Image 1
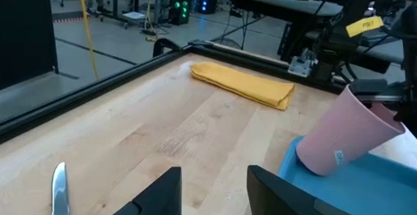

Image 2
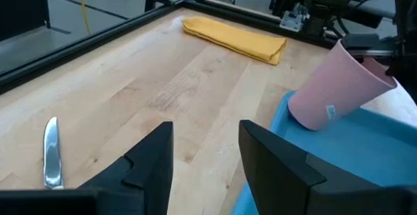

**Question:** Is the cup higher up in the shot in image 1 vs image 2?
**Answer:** No

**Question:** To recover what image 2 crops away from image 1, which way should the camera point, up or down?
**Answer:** Up

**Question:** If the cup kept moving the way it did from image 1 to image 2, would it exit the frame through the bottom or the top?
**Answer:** The top

